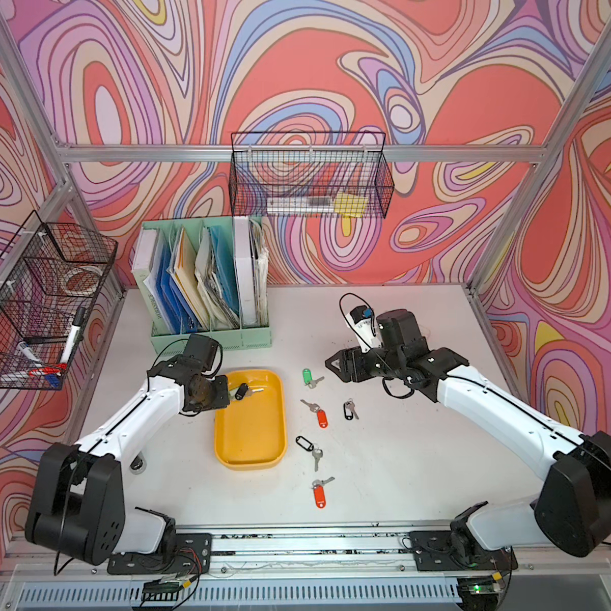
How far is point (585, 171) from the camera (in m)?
0.817
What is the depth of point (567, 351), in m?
0.859
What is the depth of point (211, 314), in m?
1.036
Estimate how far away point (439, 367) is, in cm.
58.7
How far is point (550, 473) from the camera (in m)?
0.426
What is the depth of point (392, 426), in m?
0.932
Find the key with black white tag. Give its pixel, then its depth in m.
(300, 440), 0.903 m
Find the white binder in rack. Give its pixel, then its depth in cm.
(244, 271), 95.4 cm
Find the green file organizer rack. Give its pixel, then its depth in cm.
(203, 281), 93.3 cm
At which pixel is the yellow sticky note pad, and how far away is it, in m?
(345, 203), 0.931 m
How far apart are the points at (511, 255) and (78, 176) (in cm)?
121.6
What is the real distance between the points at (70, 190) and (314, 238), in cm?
67.2
